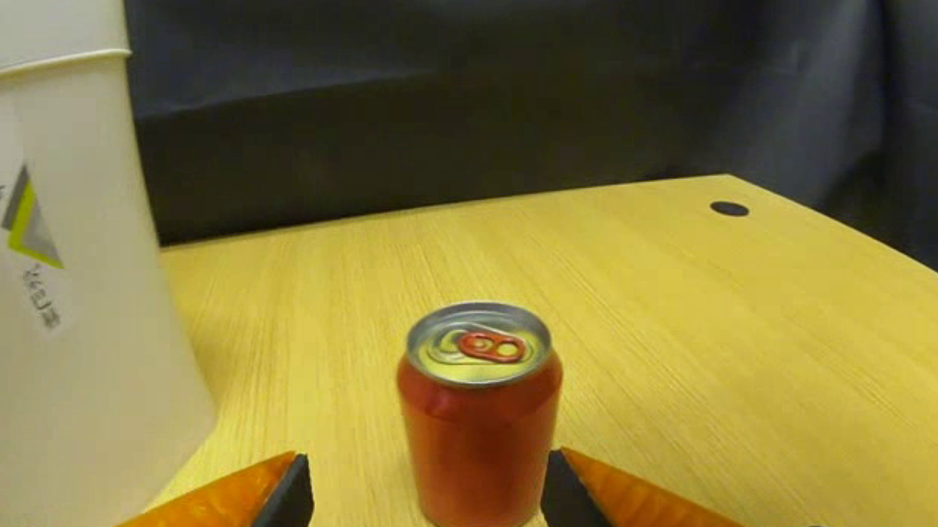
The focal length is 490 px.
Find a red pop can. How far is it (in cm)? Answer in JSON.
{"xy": [481, 365], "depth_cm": 16.9}
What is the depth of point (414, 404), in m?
0.17
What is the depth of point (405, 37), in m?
0.46
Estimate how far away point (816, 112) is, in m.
0.57
